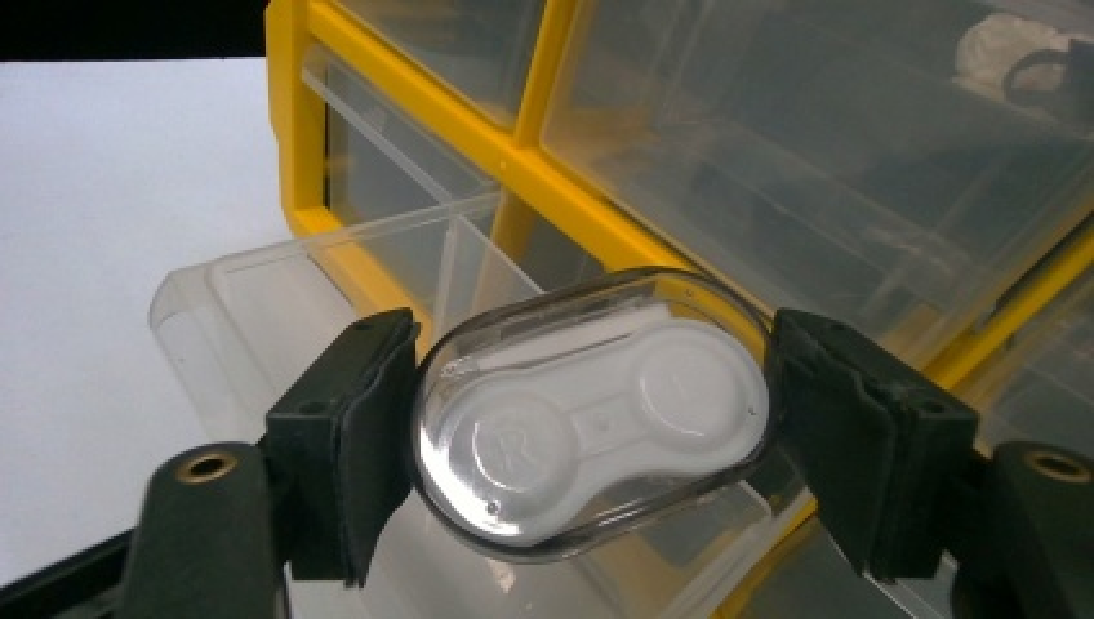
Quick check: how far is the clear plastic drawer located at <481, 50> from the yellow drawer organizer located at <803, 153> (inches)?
about 4.0 in
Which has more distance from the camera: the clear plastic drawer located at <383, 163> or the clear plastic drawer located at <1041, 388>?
the clear plastic drawer located at <383, 163>
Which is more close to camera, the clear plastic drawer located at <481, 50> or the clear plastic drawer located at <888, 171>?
the clear plastic drawer located at <888, 171>
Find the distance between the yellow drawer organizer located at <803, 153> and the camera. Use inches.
about 4.6 in
